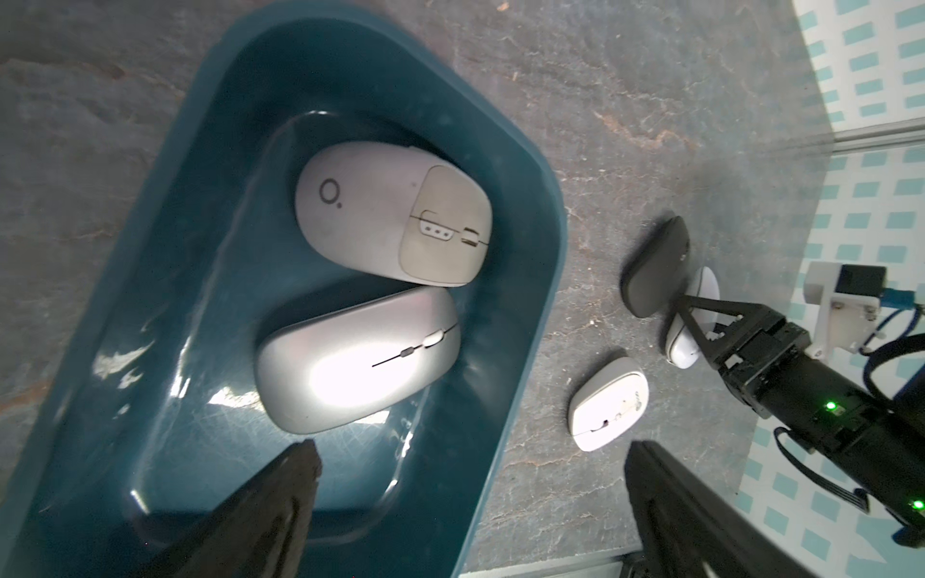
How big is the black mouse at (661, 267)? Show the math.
True size: about 9.7 cm
Edge pixels: (628, 308), (688, 236)
Apparent size = sqrt((688 - 628)^2 + (308 - 236)^2) = 94 px
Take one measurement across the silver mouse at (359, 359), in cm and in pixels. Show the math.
True size: about 5.4 cm
Edge pixels: (344, 309), (375, 412)
Apparent size = sqrt((375 - 344)^2 + (412 - 309)^2) = 108 px
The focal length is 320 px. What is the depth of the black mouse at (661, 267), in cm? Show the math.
Depth = focal length * true size / apparent size = 320 * 9.7 / 94 = 33.0 cm
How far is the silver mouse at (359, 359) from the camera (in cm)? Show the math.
Depth = focal length * true size / apparent size = 320 * 5.4 / 108 = 16.0 cm
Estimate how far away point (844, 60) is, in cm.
52.6
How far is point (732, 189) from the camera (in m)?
0.41
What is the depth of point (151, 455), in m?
0.14
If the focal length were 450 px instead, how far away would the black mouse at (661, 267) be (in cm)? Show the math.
Depth = focal length * true size / apparent size = 450 * 9.7 / 94 = 46.4 cm
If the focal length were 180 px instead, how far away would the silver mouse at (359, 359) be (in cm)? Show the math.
Depth = focal length * true size / apparent size = 180 * 5.4 / 108 = 9.0 cm
